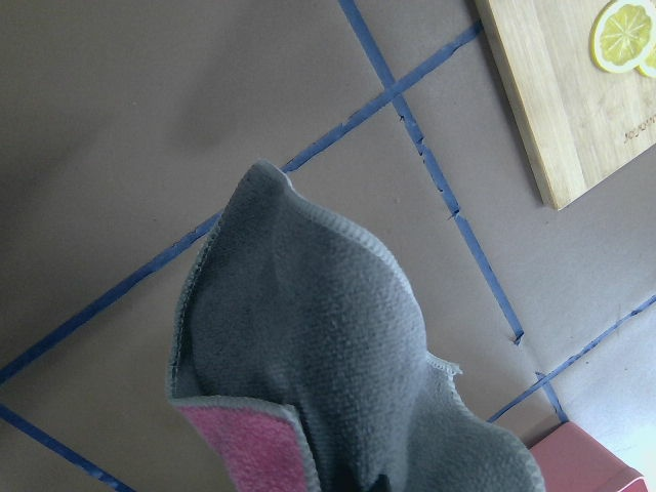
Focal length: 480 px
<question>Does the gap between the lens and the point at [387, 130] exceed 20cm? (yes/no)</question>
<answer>yes</answer>
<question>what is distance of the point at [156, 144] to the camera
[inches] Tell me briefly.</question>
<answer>The camera is separated from the point at [156, 144] by 13.1in.</answer>
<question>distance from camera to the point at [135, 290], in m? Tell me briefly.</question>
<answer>In this image, the depth of the point at [135, 290] is roughly 0.368m.</answer>
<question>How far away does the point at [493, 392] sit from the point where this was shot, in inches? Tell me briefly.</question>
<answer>Measured from the camera, the point at [493, 392] is 21.3in away.</answer>
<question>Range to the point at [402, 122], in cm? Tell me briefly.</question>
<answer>Seen from the camera, the point at [402, 122] lies at a depth of 38.0cm.</answer>
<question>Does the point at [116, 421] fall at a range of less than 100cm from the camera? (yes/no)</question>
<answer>yes</answer>
